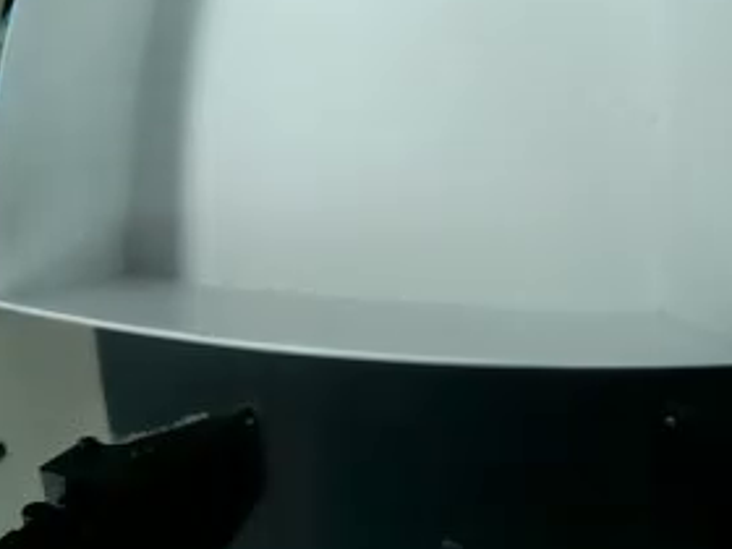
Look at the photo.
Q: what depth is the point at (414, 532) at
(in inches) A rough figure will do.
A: approximately 14in
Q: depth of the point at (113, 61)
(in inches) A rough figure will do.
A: approximately 13in
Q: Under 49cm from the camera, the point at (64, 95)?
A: yes
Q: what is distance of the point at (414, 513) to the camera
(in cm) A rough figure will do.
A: approximately 36cm
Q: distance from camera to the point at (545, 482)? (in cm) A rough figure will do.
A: approximately 35cm
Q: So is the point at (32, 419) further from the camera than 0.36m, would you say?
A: yes
